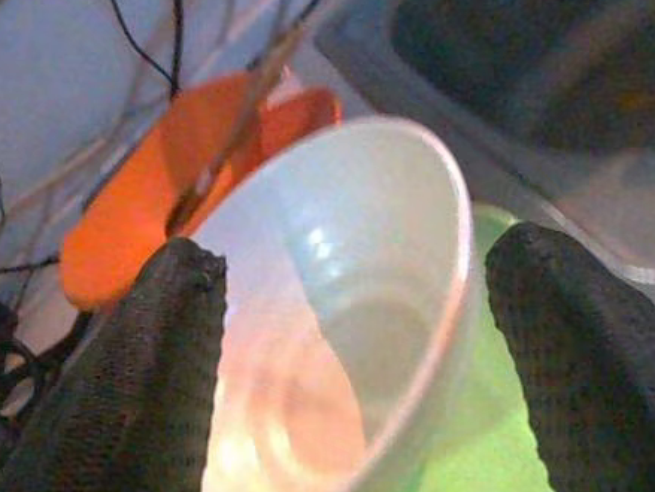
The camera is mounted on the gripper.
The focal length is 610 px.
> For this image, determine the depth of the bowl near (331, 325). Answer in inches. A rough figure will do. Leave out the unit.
10
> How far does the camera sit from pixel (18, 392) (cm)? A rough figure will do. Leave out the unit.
49
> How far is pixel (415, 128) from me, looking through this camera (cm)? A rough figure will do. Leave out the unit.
20
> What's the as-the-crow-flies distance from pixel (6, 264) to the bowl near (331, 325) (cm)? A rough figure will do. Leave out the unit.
49
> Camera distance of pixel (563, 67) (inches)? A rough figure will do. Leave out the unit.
21
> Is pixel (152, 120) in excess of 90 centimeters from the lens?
no
